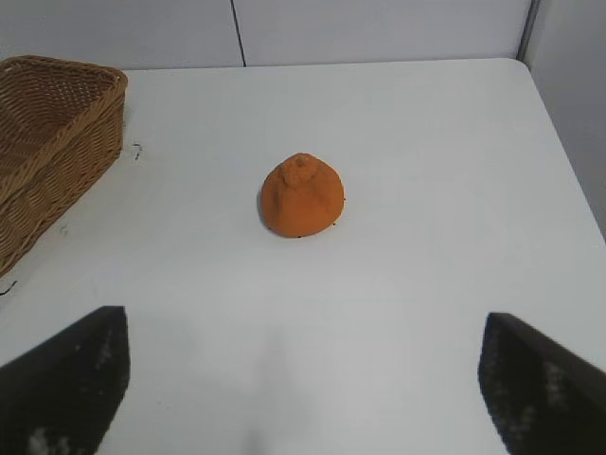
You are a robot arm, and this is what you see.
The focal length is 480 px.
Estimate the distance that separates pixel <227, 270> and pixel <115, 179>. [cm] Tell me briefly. Straight-line distance, pixel <227, 270> to pixel <115, 179>: 19.6 cm.
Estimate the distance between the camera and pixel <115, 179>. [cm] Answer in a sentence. From the viewpoint of this photo, pixel <115, 179> is 54.7 cm away.
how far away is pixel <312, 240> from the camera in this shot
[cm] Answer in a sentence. Relative to the camera, pixel <312, 240> sits at a depth of 46.6 cm.
